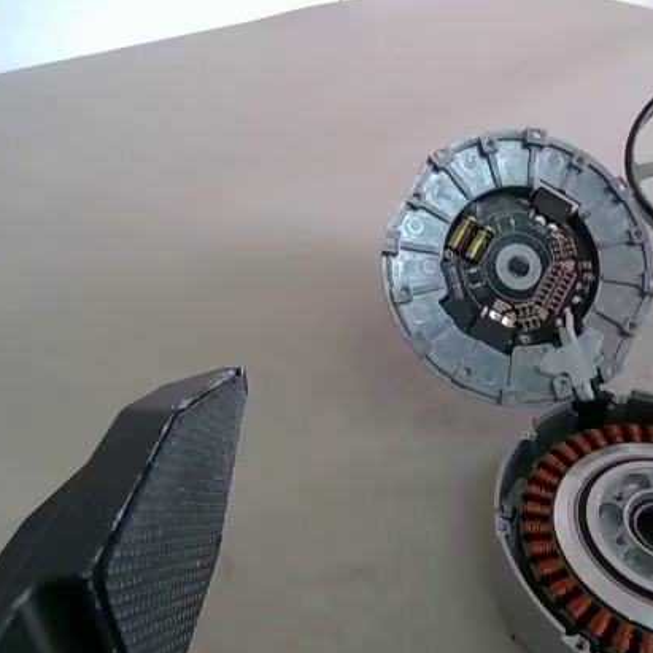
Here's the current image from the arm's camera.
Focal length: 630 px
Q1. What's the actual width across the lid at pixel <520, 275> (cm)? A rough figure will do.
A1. 8 cm

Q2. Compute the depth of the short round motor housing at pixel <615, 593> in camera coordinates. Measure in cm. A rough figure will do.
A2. 16 cm

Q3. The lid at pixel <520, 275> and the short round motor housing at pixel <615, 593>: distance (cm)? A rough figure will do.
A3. 10 cm

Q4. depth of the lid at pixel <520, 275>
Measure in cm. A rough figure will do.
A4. 21 cm

